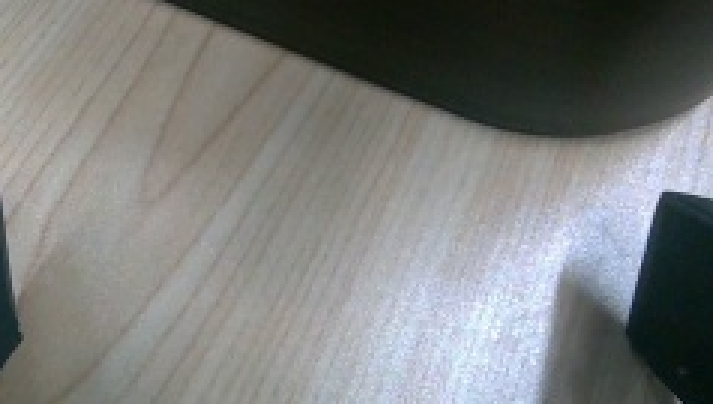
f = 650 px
Checking: how far is the point at (x=145, y=100) from my camera right now? Use cm.
=> 10.8 cm
Please tell me the depth of the point at (x=28, y=37) as seen from the camera. Use cm.
=> 11.0 cm
What distance is the point at (x=16, y=163) from the camera at? Use cm.
=> 10.0 cm
Give the 3D distance separating the point at (x=28, y=37) and the point at (x=16, y=127). Use cm.
=> 1.9 cm
The point at (x=304, y=58) — depth? Use cm.
=> 11.5 cm
Estimate depth: the point at (x=304, y=288). Use cm.
=> 9.8 cm
